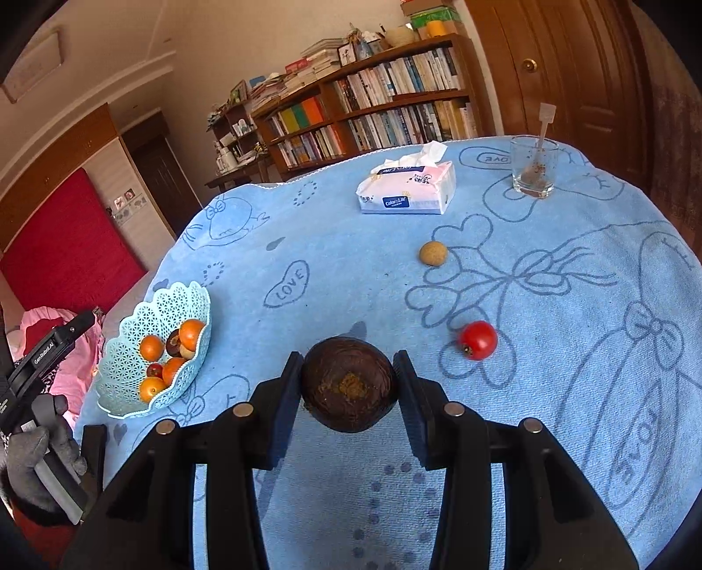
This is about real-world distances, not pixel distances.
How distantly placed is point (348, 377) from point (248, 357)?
0.646ft

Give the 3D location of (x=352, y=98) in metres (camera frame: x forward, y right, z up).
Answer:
(1.239, 0.025, 1.065)

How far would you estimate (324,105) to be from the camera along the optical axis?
140.1 centimetres

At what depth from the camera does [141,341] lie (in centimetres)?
29.7

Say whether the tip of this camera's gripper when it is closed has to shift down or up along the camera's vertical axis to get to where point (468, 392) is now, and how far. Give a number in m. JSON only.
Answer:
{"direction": "down", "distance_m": 0.036}

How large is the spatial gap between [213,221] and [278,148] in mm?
1753

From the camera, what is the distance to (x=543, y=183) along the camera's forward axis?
27.6 centimetres

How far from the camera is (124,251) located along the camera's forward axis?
7.968 ft

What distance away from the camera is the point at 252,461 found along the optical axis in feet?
0.20

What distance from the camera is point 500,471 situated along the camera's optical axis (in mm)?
115

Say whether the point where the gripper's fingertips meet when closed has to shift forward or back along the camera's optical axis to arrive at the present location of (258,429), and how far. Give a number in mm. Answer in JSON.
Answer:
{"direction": "back", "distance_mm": 59}

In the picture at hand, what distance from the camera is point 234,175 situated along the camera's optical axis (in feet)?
6.72

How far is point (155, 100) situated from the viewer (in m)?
2.86

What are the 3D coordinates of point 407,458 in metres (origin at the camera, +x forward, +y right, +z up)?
(0.147, 0.038, -0.110)

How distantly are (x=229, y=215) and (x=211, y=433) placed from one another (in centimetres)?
53.3

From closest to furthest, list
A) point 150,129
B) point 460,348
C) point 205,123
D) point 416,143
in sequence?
point 460,348 < point 416,143 < point 205,123 < point 150,129

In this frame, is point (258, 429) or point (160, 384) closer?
point (258, 429)

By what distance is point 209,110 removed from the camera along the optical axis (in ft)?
8.00

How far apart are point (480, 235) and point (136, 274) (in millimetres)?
3589

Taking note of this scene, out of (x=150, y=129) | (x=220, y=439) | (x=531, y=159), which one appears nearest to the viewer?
(x=220, y=439)

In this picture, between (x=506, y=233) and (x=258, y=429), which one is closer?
(x=258, y=429)

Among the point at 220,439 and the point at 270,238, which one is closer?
the point at 220,439

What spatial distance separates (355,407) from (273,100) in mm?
1975

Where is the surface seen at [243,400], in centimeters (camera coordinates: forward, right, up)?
(22.5, -9.8, -10.4)

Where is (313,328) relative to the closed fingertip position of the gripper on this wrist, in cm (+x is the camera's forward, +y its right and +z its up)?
(13.6, -3.6, -0.3)

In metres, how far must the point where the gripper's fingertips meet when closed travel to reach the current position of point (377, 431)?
0.08

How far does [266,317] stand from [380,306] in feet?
0.44
